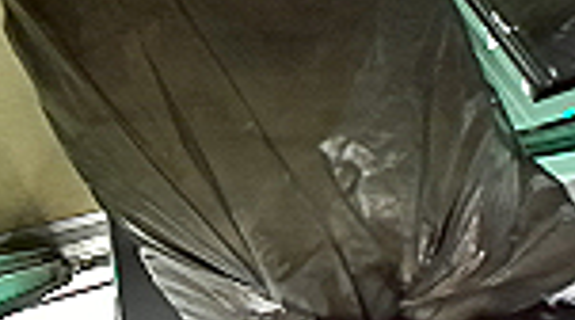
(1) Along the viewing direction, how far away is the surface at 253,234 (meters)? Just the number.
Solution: 0.137
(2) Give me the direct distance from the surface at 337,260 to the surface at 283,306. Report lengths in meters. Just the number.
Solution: 0.030
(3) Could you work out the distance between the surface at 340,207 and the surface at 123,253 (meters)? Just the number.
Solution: 0.520
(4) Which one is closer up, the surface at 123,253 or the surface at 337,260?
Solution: surface at 337,260
